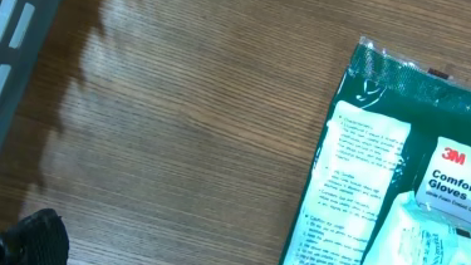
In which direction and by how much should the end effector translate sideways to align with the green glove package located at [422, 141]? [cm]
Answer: 9.5 cm to the right.
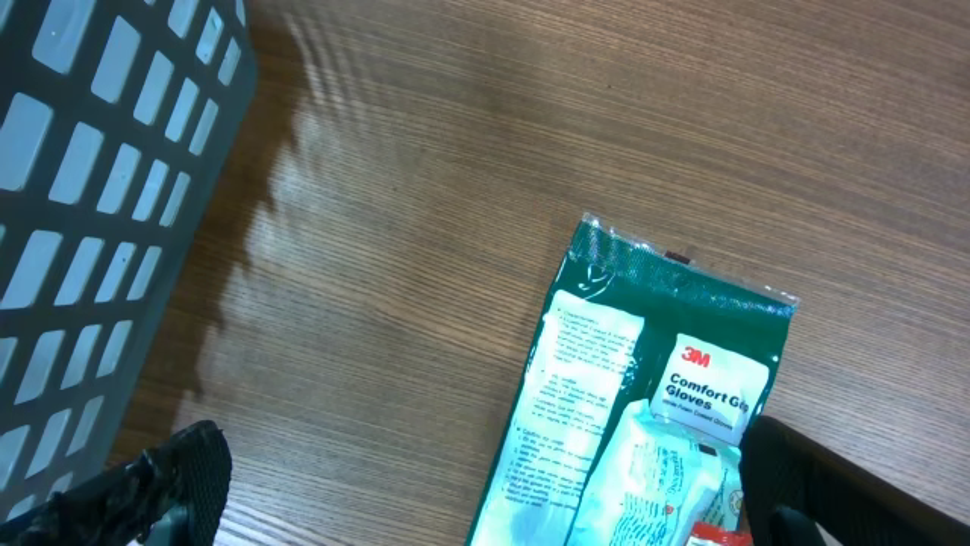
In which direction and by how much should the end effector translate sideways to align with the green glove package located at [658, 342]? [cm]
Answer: 9.5 cm to the right.
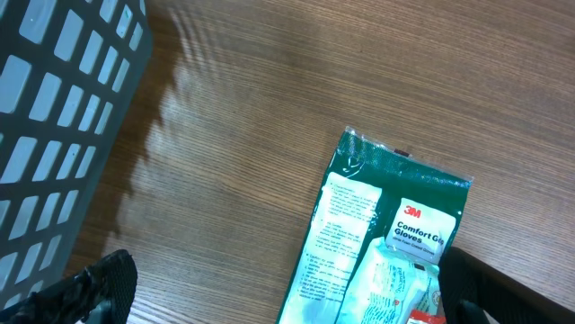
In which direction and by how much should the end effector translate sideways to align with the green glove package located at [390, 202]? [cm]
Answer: 9.5 cm to the right.
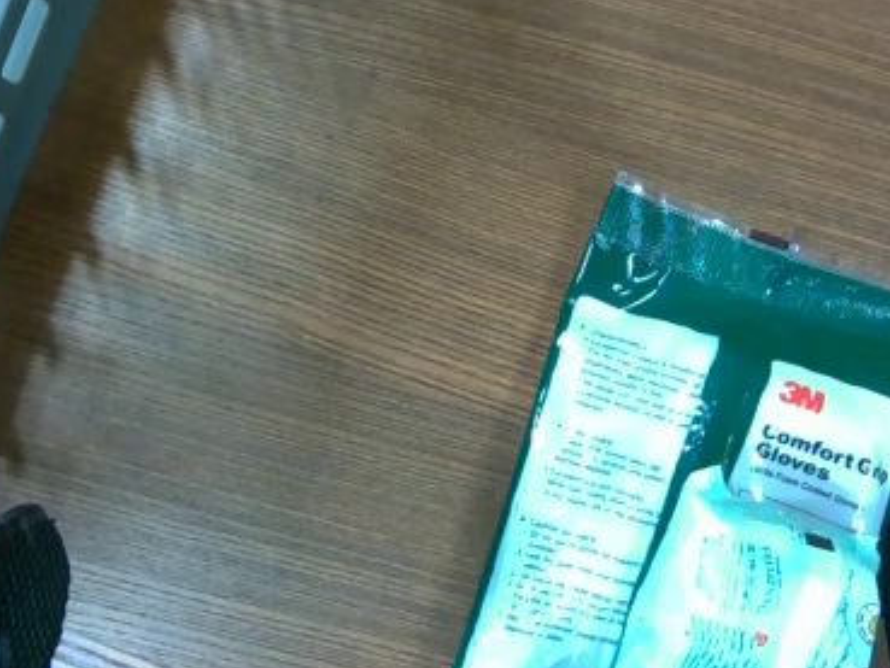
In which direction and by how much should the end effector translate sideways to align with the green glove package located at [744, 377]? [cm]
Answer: 9.4 cm to the right.
